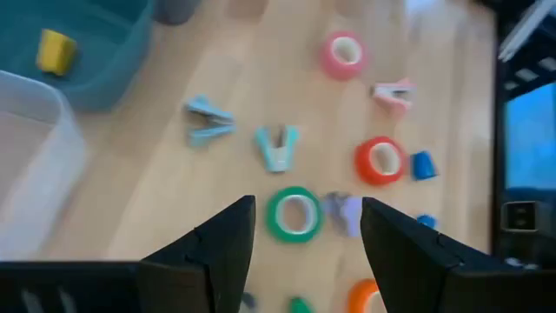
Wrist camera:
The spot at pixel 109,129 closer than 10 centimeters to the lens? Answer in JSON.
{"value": false}
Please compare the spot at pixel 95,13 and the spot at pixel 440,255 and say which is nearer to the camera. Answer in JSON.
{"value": "spot at pixel 440,255"}
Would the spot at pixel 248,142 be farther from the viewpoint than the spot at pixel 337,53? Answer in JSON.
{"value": false}
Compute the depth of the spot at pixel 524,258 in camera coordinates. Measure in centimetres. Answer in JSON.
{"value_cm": 39.8}
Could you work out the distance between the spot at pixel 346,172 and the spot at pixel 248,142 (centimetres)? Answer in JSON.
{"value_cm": 13.1}
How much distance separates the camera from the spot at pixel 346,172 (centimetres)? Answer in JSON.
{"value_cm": 36.0}
